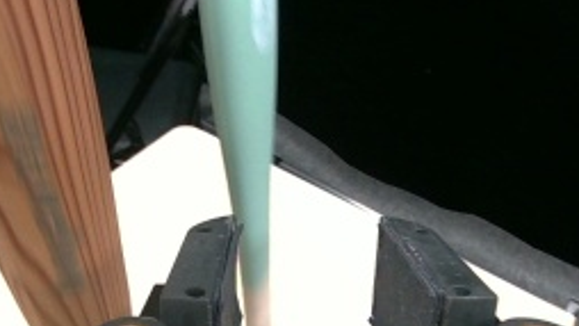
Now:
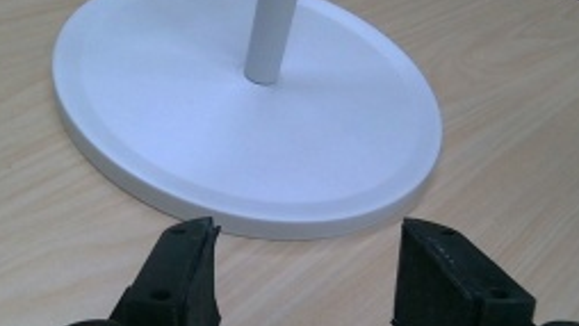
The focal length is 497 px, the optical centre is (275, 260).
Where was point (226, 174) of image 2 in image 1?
out of view
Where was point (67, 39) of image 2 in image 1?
out of view
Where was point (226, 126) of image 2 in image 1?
out of view
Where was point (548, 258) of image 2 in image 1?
out of view
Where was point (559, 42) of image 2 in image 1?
hidden
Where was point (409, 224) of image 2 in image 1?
on the gripper
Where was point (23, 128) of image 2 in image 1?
out of view
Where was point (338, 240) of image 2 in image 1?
out of view
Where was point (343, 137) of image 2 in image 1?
out of view
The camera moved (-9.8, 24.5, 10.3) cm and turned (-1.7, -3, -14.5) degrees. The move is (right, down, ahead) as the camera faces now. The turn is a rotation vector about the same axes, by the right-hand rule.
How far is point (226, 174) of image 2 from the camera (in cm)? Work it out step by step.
Same point in image 1: out of view, so can't triangulate
Depth by eye ≈ 22.1 cm
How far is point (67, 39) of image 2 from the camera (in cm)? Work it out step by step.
Same point in image 1: out of view, so can't triangulate
Depth by eye ≈ 25.0 cm
